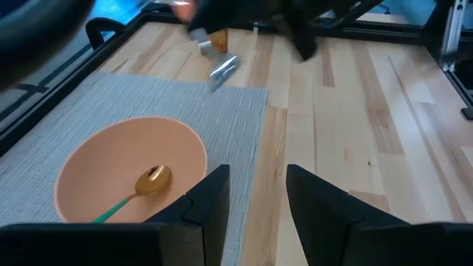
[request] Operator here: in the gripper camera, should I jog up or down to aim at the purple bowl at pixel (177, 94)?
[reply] can't see any purple bowl
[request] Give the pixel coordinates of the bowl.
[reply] (134, 170)
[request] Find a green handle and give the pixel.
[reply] (114, 210)
